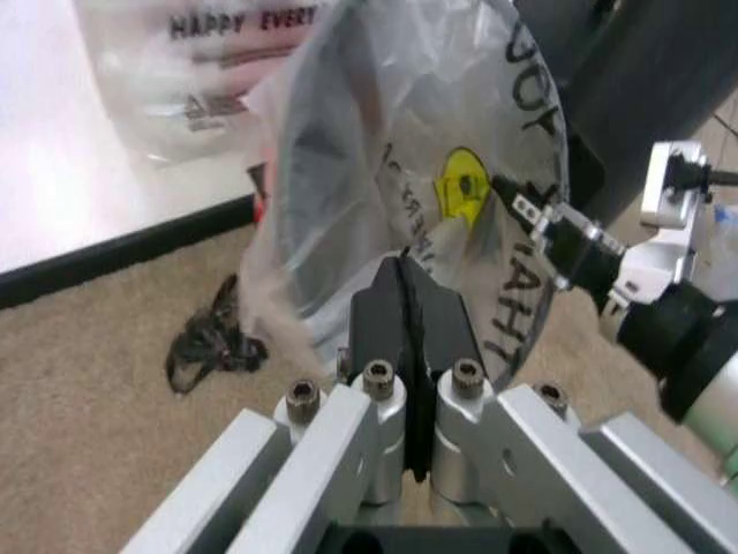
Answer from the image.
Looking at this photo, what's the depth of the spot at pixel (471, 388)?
86 mm
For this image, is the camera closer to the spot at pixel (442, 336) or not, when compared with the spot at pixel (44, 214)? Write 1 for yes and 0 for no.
1
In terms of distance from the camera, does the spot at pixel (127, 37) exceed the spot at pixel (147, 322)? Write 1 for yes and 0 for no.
0
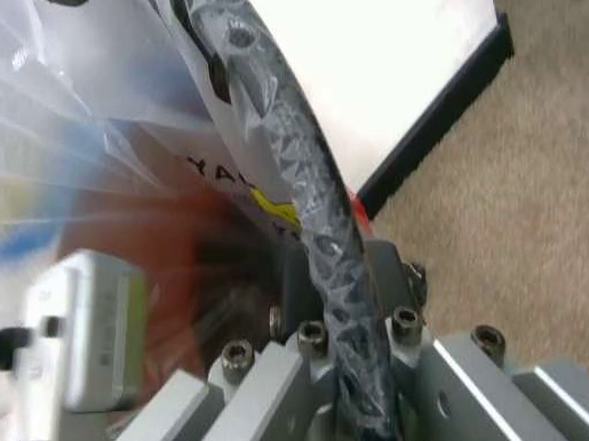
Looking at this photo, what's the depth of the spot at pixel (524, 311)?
398 mm
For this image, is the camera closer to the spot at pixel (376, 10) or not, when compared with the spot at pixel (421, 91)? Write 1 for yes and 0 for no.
1
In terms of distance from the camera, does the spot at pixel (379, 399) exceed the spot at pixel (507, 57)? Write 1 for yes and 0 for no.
0
